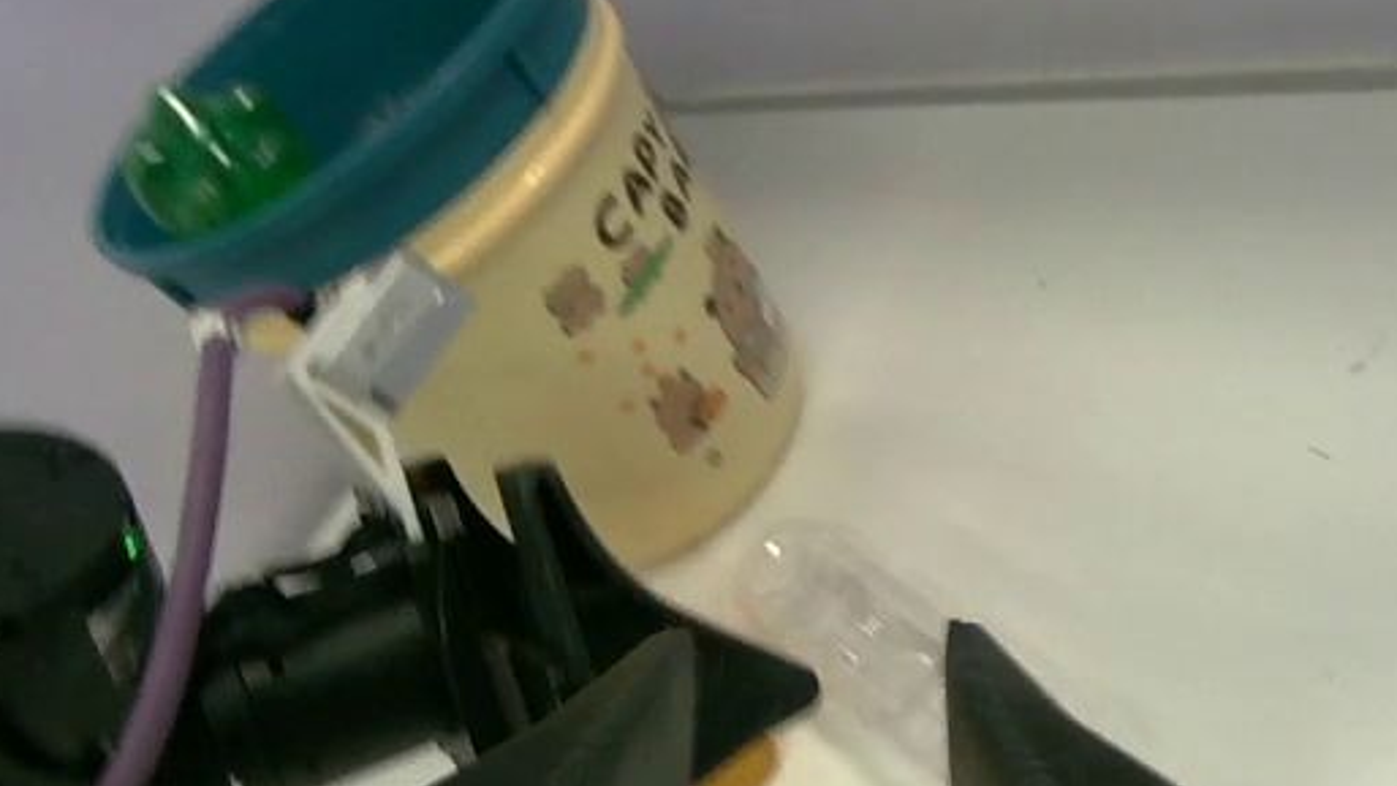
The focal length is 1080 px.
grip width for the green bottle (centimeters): 6
